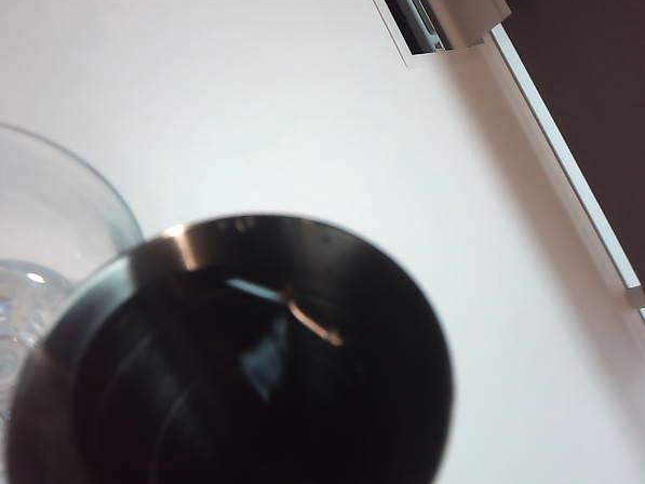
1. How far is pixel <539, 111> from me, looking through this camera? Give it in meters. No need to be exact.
0.55
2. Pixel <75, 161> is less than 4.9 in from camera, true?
No.
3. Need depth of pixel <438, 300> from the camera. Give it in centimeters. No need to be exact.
39
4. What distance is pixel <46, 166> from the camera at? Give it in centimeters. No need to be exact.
29
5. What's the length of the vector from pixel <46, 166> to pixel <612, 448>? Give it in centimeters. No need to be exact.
50
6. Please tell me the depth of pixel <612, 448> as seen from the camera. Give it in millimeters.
438
